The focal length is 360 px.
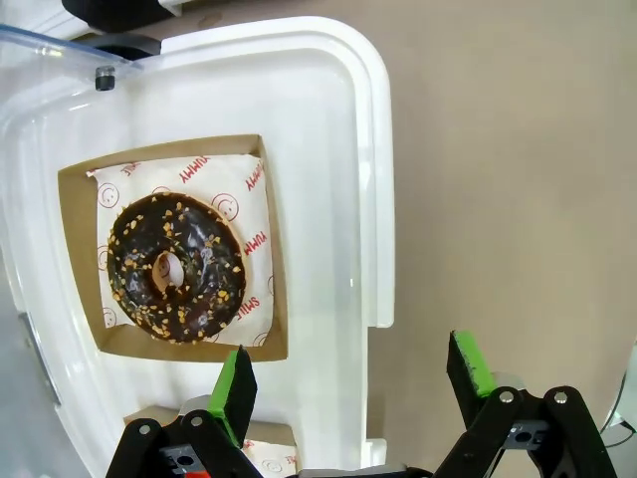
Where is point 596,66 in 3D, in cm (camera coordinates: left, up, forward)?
(-20.4, 12.9, 18.3)

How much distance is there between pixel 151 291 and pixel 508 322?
242 mm

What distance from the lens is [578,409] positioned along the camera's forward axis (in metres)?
0.078

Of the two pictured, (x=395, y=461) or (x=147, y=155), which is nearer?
(x=147, y=155)

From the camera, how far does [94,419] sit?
0.276 metres

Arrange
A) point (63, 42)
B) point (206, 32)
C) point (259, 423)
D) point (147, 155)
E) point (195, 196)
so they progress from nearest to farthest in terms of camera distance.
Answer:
point (63, 42) < point (206, 32) < point (147, 155) < point (195, 196) < point (259, 423)

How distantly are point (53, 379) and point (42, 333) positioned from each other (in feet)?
0.156

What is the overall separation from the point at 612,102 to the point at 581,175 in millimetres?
68

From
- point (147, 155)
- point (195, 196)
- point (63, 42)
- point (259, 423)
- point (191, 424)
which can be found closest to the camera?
point (191, 424)

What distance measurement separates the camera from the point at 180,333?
202 mm

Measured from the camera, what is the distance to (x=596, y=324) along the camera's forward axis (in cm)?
23.0

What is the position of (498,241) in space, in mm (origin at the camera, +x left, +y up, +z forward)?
(-120, 1, 219)

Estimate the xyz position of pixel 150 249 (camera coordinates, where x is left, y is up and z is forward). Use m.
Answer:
(0.098, -0.004, 0.198)

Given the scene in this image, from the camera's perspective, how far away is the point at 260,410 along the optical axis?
0.256 m

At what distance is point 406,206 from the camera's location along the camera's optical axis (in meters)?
0.218

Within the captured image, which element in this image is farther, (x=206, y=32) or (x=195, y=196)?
(x=195, y=196)

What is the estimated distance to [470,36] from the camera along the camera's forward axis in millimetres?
188

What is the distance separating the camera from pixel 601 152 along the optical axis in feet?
0.651

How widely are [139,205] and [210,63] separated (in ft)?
0.304

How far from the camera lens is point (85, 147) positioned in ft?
0.695

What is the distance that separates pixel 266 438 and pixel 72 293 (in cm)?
19.0

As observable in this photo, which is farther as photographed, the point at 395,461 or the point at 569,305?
the point at 395,461

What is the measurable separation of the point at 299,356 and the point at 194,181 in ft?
0.444
